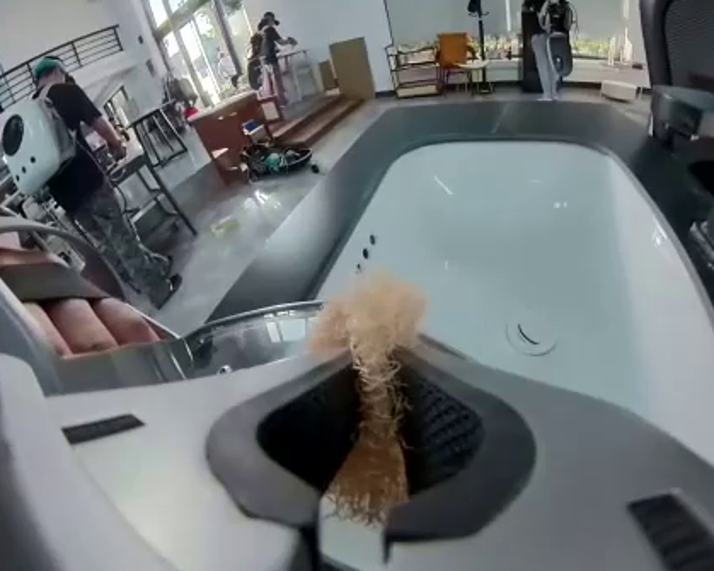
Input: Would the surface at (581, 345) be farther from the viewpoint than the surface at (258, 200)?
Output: No.
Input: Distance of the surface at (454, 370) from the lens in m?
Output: 0.09
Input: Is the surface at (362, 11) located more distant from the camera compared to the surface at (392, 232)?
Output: Yes.
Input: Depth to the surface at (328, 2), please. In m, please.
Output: 2.27
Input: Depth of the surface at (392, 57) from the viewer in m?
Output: 2.67
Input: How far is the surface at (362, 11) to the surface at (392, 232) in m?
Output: 4.18
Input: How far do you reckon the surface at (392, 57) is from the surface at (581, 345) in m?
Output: 4.08
